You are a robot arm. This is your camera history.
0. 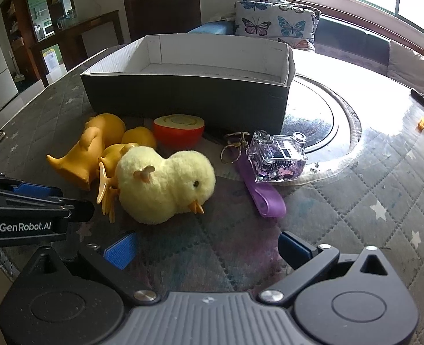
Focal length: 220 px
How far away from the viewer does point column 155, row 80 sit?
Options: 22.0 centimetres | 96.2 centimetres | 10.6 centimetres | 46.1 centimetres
22.0 centimetres

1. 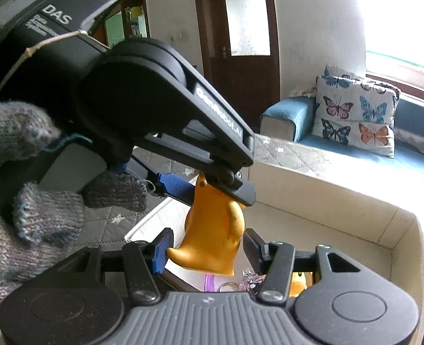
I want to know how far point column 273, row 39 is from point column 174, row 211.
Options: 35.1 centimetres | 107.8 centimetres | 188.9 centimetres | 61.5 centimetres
188.9 centimetres

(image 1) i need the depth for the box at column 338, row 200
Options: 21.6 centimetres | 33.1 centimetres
21.6 centimetres

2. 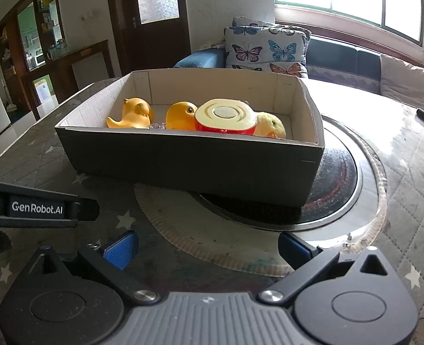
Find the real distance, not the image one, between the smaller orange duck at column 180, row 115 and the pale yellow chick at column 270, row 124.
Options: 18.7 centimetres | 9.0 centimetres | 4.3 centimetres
9.0 centimetres

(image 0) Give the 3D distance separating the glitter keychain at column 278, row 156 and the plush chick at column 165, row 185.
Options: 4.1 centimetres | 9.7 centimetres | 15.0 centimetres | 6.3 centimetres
9.7 centimetres

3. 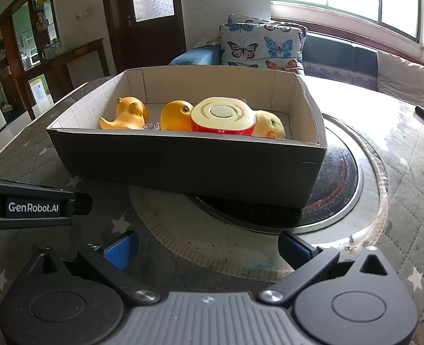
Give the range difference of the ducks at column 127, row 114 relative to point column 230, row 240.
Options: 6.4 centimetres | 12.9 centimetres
6.4 centimetres

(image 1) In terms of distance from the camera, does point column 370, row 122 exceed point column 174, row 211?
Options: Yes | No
Yes

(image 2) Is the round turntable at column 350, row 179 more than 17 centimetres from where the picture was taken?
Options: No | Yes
Yes

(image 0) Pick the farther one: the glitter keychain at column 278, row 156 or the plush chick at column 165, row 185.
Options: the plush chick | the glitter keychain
the glitter keychain

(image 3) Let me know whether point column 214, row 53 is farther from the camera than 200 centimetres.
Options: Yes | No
No

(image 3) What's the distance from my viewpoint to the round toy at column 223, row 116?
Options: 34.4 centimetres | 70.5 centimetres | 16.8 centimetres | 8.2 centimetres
16.8 centimetres

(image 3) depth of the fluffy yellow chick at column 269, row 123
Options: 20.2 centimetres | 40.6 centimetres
20.2 centimetres

